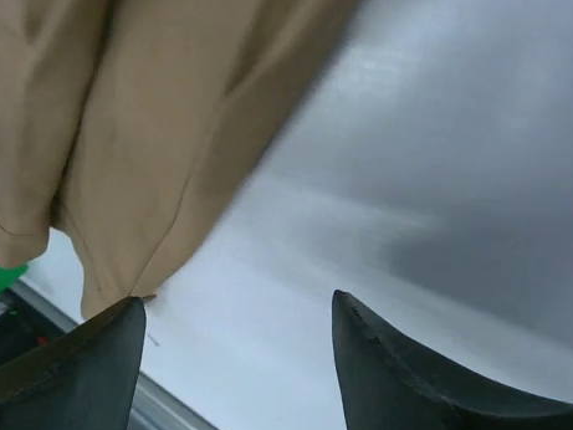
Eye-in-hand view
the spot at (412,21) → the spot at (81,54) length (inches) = 5.3
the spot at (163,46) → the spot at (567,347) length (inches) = 5.9
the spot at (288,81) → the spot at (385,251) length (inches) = 2.3
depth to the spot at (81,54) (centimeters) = 18.9
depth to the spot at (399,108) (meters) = 0.125
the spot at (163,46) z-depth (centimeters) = 16.3
